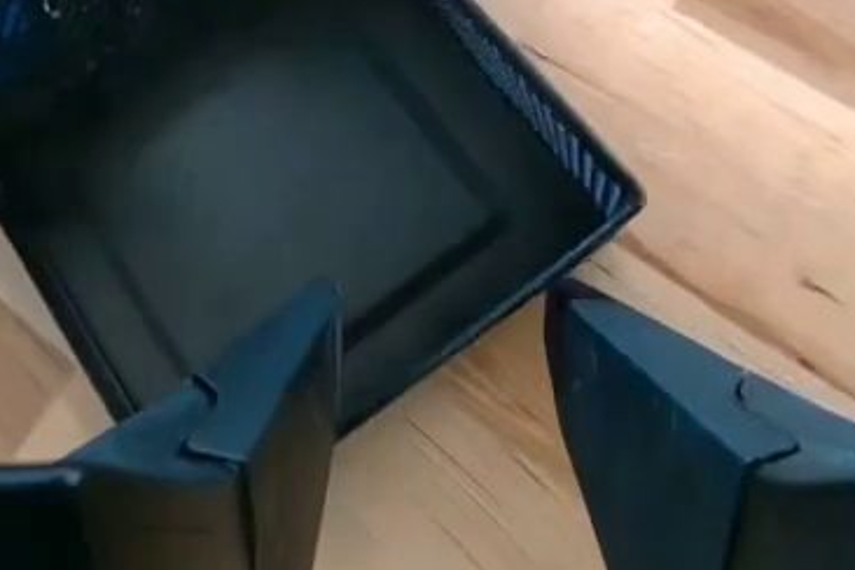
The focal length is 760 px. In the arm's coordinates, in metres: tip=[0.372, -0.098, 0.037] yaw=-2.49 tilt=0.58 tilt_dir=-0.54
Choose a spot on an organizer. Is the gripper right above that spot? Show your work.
Organizer: at (150, 61)
Spot straight below the gripper: (483, 310)
Error right in the image ≈ -0.074 m
Error up in the image ≈ 0.055 m
Image right, in the arm's axes = (cos(yaw), sin(yaw)) = (cos(-2.49), sin(-2.49)) = (-0.795, -0.606)
Image up, in the arm's axes = (-sin(yaw), cos(yaw)) = (0.606, -0.795)
Move = error right × image right + error up × image up = -0.074 × (-0.795, -0.606) + 0.055 × (0.606, -0.795) = (0.092, 0.001) m
Goal = tip + move = (0.372, -0.098) + (0.092, 0.001) = (0.464, -0.097) m
Distance to move = √(0.092² + 0.001²) = 0.092 m
Lined up (within 0.02 m)? 0.092 ≥ 0.02, so no
